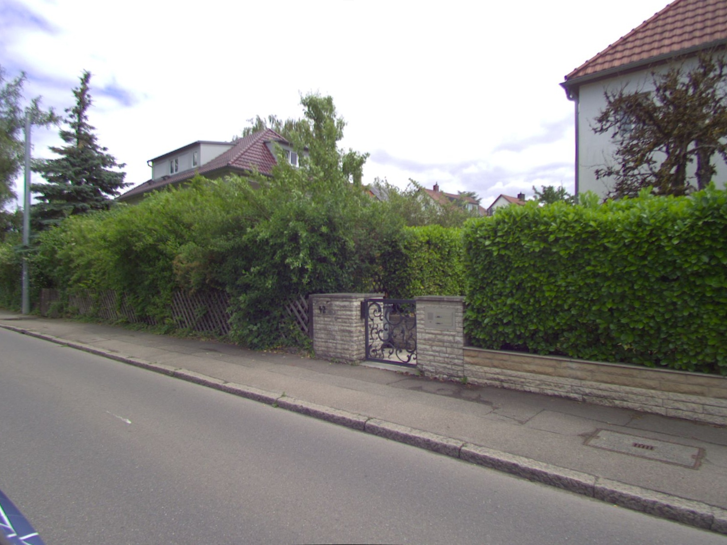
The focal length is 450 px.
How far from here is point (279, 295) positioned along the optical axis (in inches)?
344

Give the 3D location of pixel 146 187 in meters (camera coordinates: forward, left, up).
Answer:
(30.59, 14.81, 5.64)

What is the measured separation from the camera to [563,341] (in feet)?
18.1

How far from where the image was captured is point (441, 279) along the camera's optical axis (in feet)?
33.3

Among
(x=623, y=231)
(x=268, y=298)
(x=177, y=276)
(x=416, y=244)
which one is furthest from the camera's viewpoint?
(x=177, y=276)

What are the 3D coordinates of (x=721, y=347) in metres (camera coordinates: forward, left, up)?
(4.39, -3.39, -0.69)

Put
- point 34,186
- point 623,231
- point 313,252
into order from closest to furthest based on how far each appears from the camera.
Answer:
point 623,231, point 313,252, point 34,186

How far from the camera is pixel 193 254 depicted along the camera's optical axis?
965 cm

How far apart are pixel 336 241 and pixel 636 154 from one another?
6668 mm

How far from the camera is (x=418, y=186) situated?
19.6 metres

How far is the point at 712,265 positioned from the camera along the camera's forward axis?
424cm

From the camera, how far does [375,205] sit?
9826mm

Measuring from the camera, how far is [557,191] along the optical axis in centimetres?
2677

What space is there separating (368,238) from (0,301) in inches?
1023

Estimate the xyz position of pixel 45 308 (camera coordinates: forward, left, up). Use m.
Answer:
(19.56, 14.01, -1.54)

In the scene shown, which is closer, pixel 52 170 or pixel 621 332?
pixel 621 332

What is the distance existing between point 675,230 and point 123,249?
12.1m

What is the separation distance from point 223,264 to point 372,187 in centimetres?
390

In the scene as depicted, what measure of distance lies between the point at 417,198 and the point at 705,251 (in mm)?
16644

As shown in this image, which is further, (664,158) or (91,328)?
(91,328)

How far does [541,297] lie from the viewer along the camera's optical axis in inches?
214

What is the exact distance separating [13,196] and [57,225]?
13.9m

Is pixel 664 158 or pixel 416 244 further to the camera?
pixel 664 158
